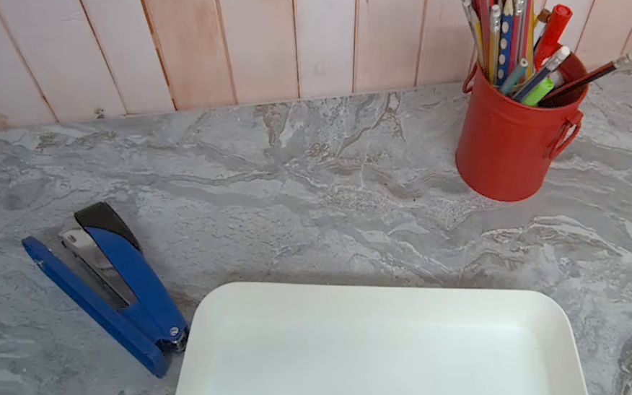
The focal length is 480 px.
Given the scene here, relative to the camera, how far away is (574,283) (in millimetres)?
387

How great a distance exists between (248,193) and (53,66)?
0.226m

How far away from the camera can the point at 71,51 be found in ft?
1.629

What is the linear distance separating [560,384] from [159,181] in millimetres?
372

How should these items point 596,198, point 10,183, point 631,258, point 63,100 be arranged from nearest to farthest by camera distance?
1. point 631,258
2. point 596,198
3. point 10,183
4. point 63,100

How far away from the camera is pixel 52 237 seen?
445mm

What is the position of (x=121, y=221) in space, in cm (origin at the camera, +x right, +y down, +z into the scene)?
(-15.1, 1.7, 41.9)

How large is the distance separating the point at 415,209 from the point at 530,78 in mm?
155

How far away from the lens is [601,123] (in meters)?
0.489

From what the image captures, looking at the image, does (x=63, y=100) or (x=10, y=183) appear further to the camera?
(x=63, y=100)

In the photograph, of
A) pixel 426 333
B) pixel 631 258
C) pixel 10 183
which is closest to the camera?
pixel 426 333

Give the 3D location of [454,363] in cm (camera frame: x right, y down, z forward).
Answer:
(10.4, 11.5, 35.5)

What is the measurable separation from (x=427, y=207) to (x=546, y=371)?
0.162 m

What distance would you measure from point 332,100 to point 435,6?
0.476ft

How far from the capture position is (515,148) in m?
0.390

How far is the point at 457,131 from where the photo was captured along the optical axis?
494 millimetres

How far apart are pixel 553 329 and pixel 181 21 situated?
416 mm

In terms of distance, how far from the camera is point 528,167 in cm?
40.5

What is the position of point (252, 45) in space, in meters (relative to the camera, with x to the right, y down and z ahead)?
(-0.061, -0.147, 0.508)

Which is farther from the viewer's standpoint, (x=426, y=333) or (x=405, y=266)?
(x=405, y=266)

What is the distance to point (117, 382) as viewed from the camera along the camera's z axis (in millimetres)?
372

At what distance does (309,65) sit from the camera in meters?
0.531

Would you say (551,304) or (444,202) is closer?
(551,304)
